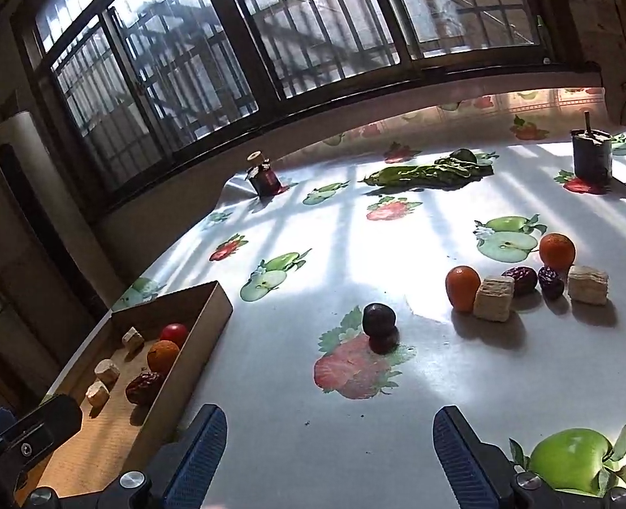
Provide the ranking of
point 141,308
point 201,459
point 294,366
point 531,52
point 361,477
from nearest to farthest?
point 201,459
point 361,477
point 294,366
point 141,308
point 531,52

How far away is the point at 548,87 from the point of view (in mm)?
986

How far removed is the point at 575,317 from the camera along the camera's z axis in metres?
0.19

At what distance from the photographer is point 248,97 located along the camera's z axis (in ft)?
4.93

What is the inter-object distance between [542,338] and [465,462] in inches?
6.30

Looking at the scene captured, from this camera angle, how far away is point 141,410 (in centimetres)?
27.2

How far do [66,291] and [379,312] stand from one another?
2151 millimetres

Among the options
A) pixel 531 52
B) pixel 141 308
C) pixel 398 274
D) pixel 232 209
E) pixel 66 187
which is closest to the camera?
pixel 398 274

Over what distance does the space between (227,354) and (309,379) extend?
102 mm

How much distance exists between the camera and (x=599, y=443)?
0.11m

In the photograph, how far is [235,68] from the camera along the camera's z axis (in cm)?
143.0

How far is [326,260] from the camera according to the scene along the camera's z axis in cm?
38.8

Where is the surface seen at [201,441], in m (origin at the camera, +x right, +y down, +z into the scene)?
(-0.033, 0.053, 0.086)

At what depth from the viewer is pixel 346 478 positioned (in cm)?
16.1

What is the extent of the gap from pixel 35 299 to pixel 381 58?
2168 mm

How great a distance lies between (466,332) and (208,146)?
165.0cm

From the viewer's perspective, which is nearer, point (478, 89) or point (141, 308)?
point (141, 308)

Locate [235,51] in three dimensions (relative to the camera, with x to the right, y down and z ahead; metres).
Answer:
(-0.355, -0.946, 1.378)

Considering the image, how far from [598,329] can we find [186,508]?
0.25m

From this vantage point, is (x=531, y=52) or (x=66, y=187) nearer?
(x=531, y=52)

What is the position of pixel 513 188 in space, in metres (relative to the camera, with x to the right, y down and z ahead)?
(0.250, -0.093, 0.384)

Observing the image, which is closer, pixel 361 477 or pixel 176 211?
pixel 361 477

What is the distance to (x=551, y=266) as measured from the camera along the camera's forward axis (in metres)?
0.23
